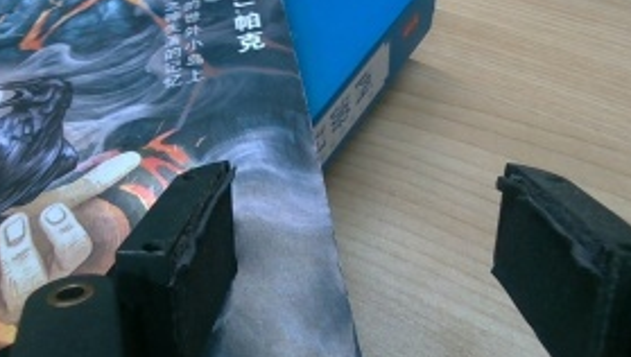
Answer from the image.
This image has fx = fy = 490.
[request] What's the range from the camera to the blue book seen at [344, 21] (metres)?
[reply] It's about 0.154 m away.
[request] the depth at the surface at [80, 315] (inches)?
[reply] I'd say 2.4 in.
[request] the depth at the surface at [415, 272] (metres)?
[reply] 0.153 m or so.
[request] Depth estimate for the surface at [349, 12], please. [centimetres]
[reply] I'd estimate 15.5 cm.
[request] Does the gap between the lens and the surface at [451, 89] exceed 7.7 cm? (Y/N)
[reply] Y
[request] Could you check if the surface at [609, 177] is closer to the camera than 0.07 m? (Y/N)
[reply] N
